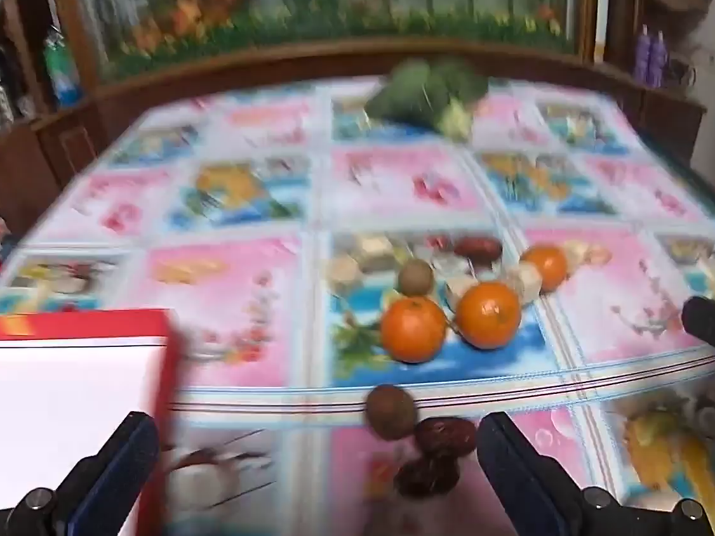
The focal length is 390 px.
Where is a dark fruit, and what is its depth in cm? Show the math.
Pixel: (390, 410)
Edge pixels: (364, 412), (418, 412)
Size in the image = 418 − 364 = 54 px
True size ≈ 2.4 cm
Depth = focal length × true size / size in the image = 390 × 2.4 / 54 = 17.3 cm
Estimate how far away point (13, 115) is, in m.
1.101
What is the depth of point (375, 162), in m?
0.373
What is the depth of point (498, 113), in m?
0.459
